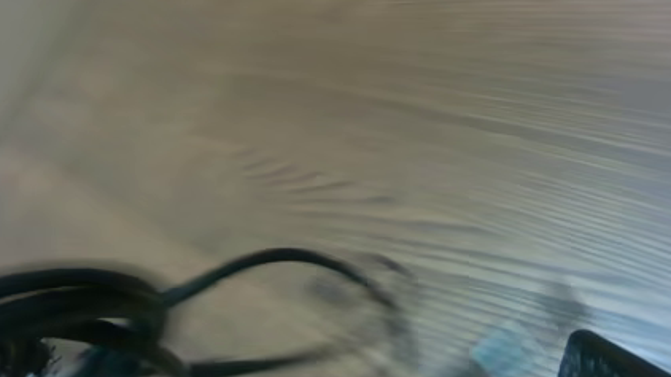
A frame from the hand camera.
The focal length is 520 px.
**Question:** Which is closer: the point at 135,5, the point at 204,132?
**Answer:** The point at 204,132

**Question:** What's the range from the camera to the point at 202,64?
**Answer:** Roughly 64.4 centimeters

**Question:** I want the one farther from the camera, the point at 654,358 or the point at 431,376.
**Answer:** The point at 431,376

**Question:** Distance of the point at 201,66 from camera < 37 centimeters?
**Answer:** No

**Question:** How far off is the point at 434,38 from whoever took this picture?
**Answer:** Roughly 50.2 centimeters

**Question:** Please determine how far apart the point at 135,5 and the point at 204,132 are.
**Answer:** Roughly 32.9 centimeters

